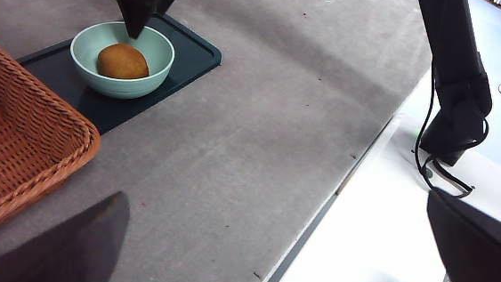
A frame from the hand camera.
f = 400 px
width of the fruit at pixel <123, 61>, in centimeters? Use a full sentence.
Width-wise, the fruit at pixel <123, 61> comes in at 5.7 centimeters.
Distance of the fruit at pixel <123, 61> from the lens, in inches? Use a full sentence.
The distance between the lens and the fruit at pixel <123, 61> is 20.1 inches.
